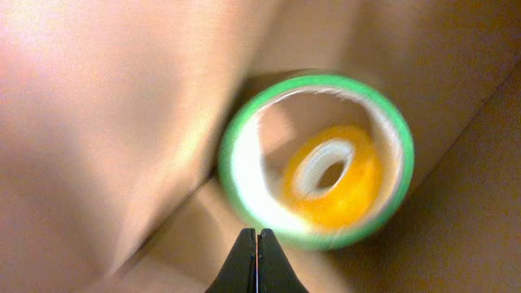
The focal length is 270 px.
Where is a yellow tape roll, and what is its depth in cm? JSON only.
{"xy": [334, 207], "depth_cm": 14.1}
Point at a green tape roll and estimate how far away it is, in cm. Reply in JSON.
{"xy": [257, 207], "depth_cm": 14.7}
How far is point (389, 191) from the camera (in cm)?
12.7
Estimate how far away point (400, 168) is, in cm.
12.2
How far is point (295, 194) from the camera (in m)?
0.16
